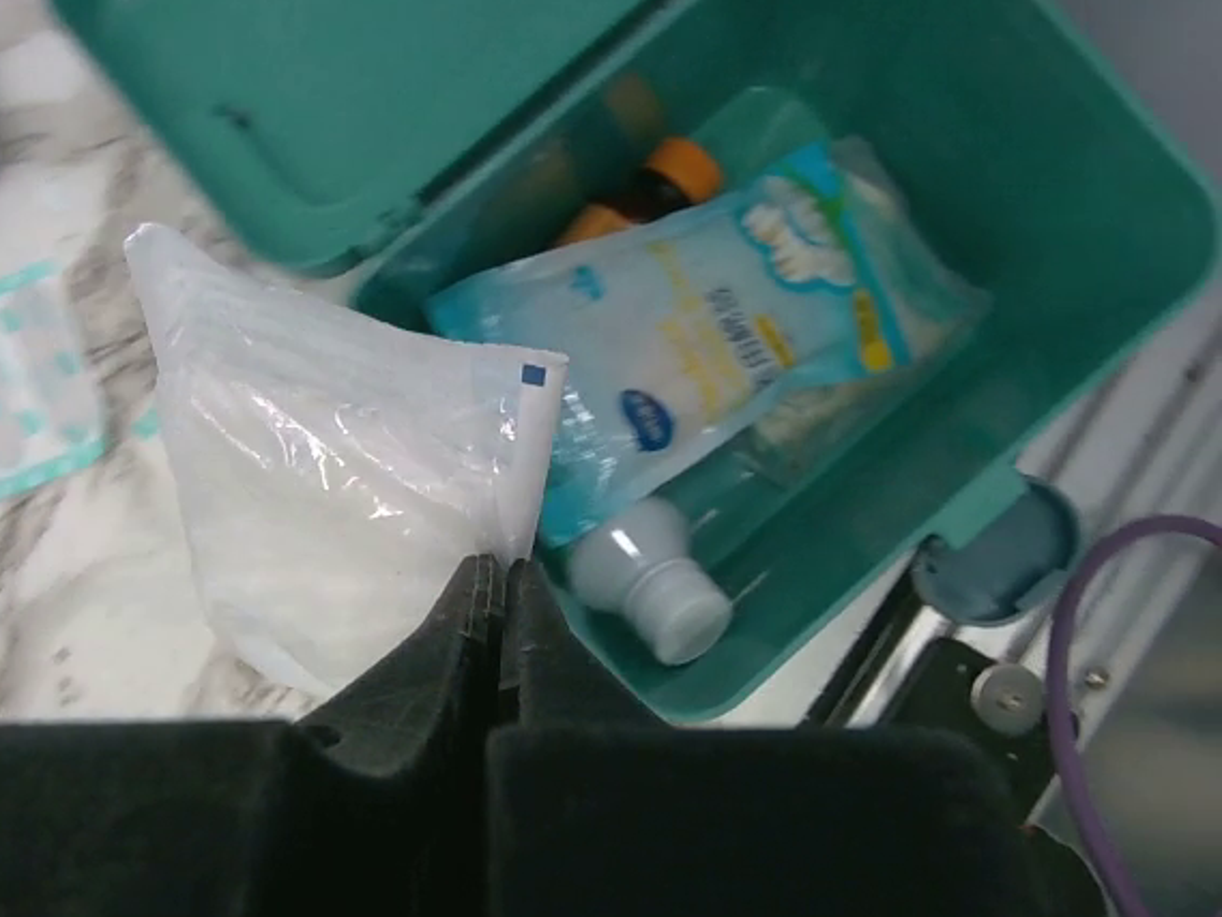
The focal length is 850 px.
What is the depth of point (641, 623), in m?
0.26
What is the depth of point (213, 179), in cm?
25.2
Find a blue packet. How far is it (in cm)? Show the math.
Location: (742, 301)
Opposite edges: (639, 229), (742, 429)
Size in pixels = sqrt((742 - 639)^2 + (429 - 229)^2) = 225 px
Physical size: about 7.8 cm
Distance = focal length * physical size / size in pixels = 850 * 7.8 / 225 = 29.5 cm
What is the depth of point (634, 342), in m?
0.28
